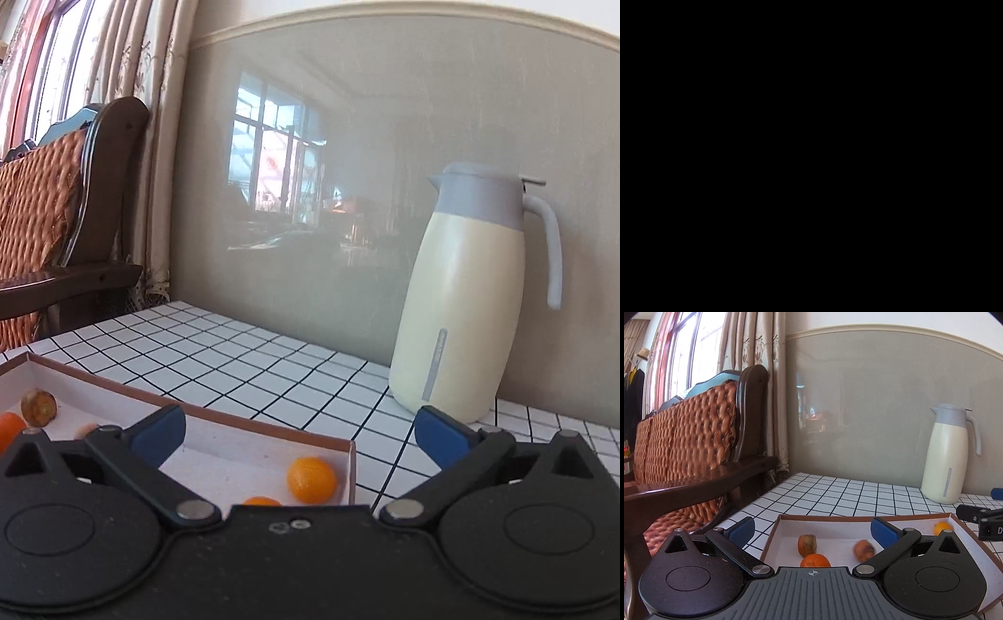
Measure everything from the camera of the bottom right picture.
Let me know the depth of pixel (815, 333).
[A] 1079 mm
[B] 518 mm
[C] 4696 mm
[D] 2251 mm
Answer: B
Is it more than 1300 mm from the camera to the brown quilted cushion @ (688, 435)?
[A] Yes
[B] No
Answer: B
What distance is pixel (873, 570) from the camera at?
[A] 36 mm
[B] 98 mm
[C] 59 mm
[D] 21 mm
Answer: C
